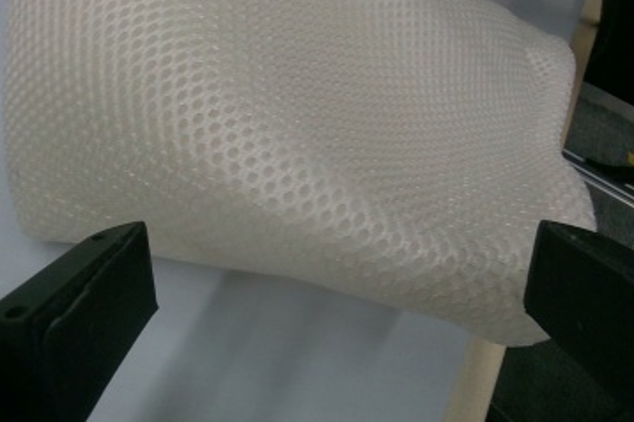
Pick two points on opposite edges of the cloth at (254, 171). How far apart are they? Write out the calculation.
Real size ~ 22.3 cm
Edges: (9, 171), (571, 171)
Apparent size = 571 - 9 = 562 px
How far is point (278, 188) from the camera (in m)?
0.111
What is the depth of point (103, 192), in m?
0.117
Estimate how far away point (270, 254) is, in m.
0.117
